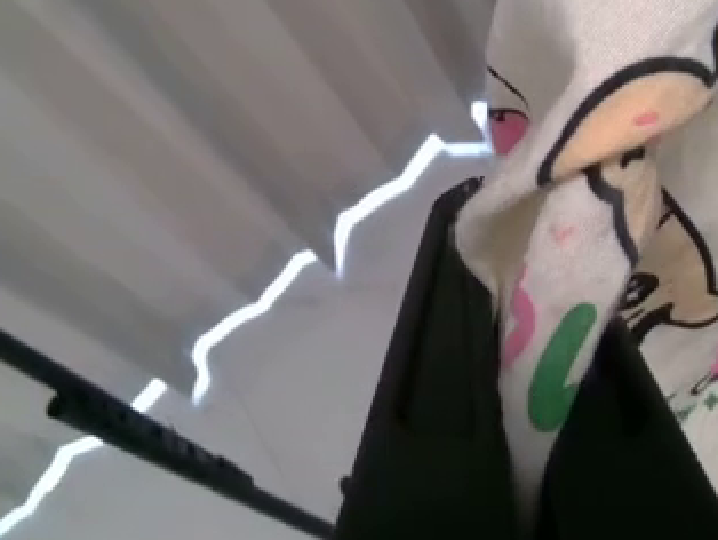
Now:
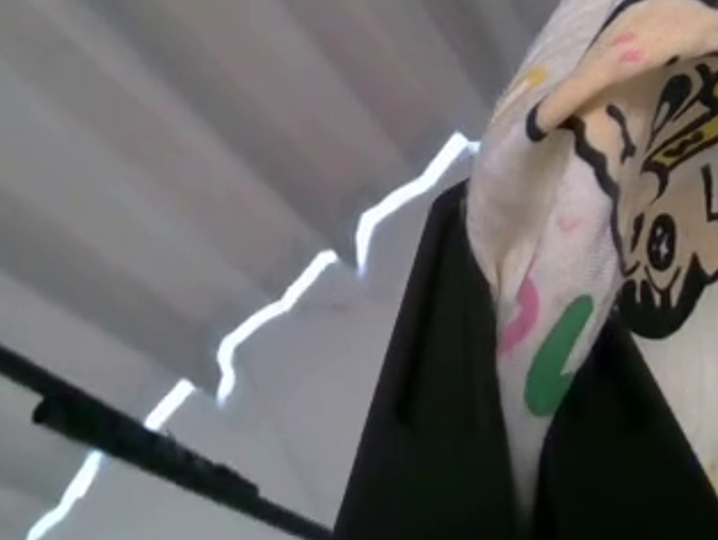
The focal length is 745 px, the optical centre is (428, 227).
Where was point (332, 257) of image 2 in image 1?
[310, 257]
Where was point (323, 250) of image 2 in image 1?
[301, 250]
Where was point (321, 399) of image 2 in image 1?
[298, 397]
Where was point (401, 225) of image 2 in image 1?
[379, 224]
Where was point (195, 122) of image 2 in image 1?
[179, 120]
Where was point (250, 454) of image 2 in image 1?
[226, 450]
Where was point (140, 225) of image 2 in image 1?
[120, 221]
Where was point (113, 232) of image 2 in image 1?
[92, 228]
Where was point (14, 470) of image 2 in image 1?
out of view
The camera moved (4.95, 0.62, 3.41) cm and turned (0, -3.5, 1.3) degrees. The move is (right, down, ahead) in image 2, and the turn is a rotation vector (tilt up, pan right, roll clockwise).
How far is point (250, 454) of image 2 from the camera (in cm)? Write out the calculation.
Same point in image 1: (226, 450)
Lens distortion: small
Corrected for the turn = (226, 450) rotated by (0, 3.5, -1.3) degrees = (279, 451)
Parallax in x = 279 - 250 = 29 px
Pixels from centre = 279 - 428 = -149 px
Depth = (focal length * move right - pixels from centre * move ahead) / parallax = (745 * 4.95 - (-149) * 3.41) / 29 = (3687.75 - (-508.09)) / 29 = 4195.84 / 29 = 144.7 cm
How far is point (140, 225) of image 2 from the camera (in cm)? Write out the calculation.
Same point in image 1: (120, 221)
Lens distortion: small
Corrected for the turn = (120, 221) rotated by (0, 3.5, -1.3) degrees = (172, 227)
Parallax in x = 172 - 140 = 32 px
Pixels from centre = 172 - 428 = -256 px
Depth = (focal length * move right - pixels from centre * move ahead) / parallax = (745 * 4.95 - (-256) * 3.41) / 32 = (3687.75 - (-872.96)) / 32 = 4560.71 / 32 = 142.5 cm
